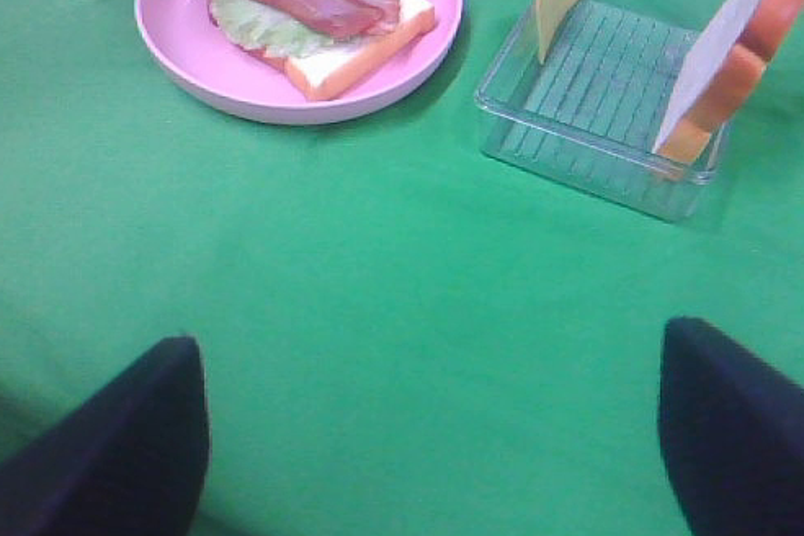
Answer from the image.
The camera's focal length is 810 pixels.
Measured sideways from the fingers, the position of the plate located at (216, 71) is 4.7 inches to the left.
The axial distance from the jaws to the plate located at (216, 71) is 15.5 inches.
